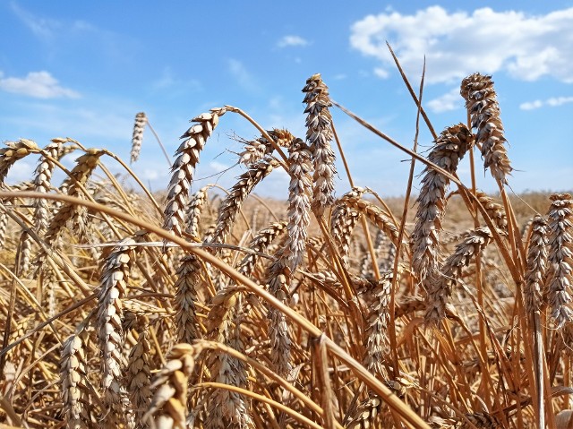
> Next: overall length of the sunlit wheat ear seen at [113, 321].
9.0 cm.
